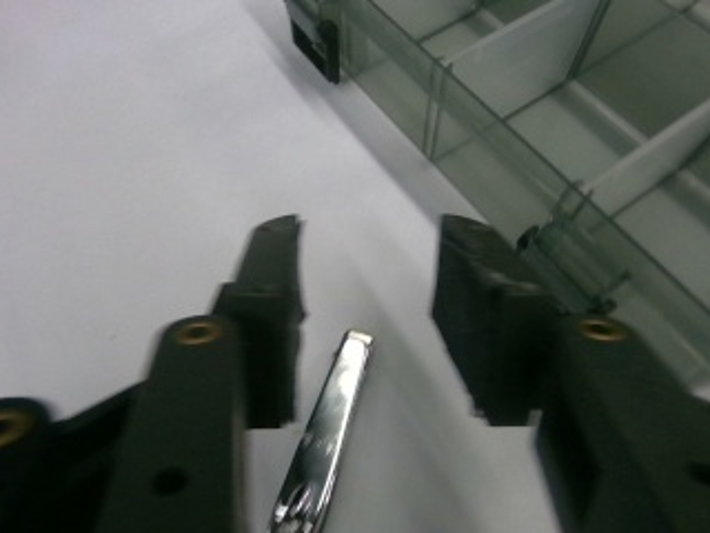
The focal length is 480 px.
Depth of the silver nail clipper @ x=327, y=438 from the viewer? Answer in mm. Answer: 123
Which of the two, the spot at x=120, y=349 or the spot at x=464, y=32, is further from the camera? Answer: spot at x=464, y=32
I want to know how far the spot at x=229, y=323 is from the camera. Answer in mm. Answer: 75
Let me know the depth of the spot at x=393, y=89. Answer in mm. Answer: 154
